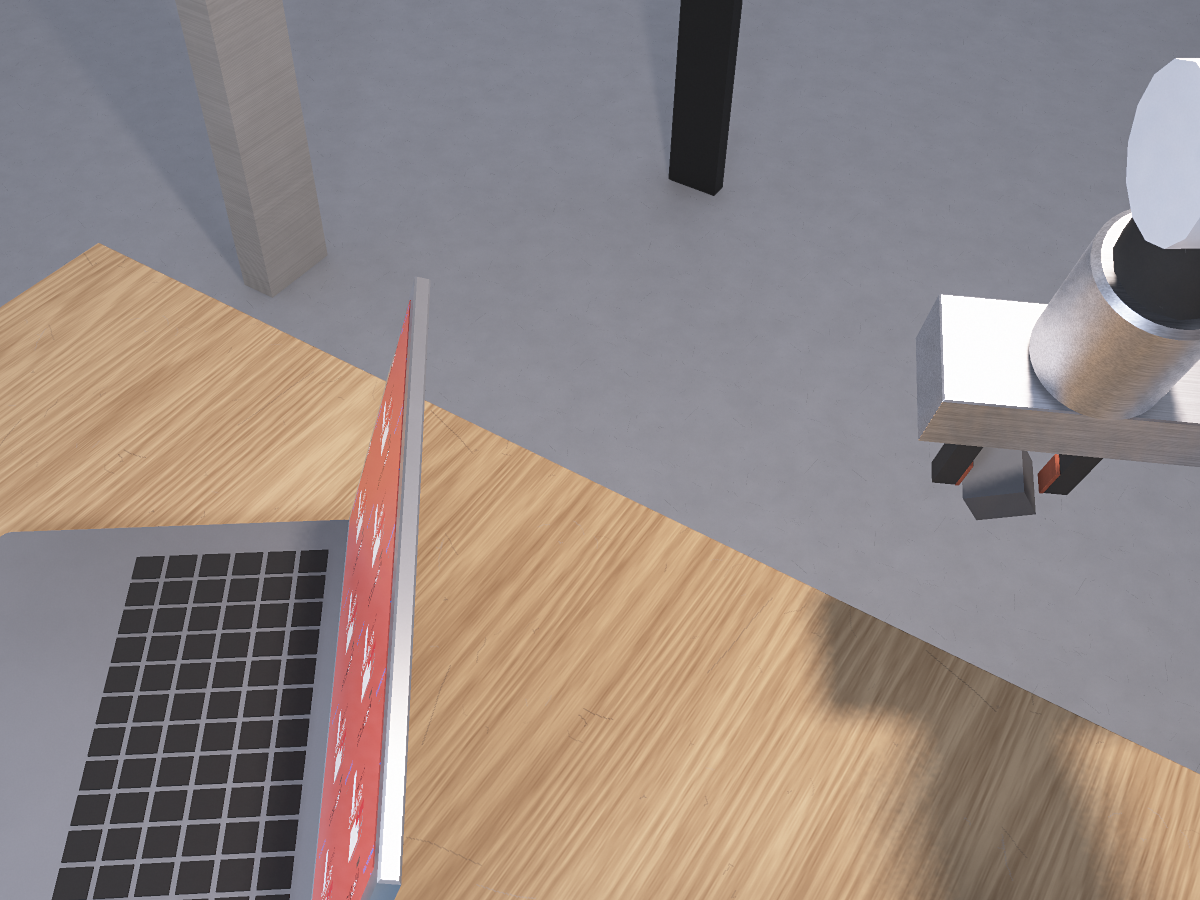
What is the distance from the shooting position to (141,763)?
0.627 meters

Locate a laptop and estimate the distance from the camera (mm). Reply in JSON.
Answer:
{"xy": [218, 692], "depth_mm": 657}

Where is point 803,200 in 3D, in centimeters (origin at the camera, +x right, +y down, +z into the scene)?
(42.4, -52.0, 256.2)

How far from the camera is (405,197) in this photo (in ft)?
8.346

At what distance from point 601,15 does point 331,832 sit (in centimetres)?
285.2

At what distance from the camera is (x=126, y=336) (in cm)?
87.1

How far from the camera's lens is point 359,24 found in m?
3.043

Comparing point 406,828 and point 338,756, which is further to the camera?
point 406,828

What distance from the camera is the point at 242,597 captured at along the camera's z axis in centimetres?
70.0

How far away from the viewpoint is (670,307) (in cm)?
231.6

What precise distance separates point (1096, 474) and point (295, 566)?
1.660 m

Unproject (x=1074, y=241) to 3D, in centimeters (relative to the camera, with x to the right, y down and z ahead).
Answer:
(95.8, -42.1, 248.1)

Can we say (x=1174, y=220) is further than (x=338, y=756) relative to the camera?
No

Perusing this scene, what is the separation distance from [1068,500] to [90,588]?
5.479 feet

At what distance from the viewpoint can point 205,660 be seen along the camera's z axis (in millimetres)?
672

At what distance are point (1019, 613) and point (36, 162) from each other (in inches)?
84.88

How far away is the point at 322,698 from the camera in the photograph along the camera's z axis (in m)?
0.656
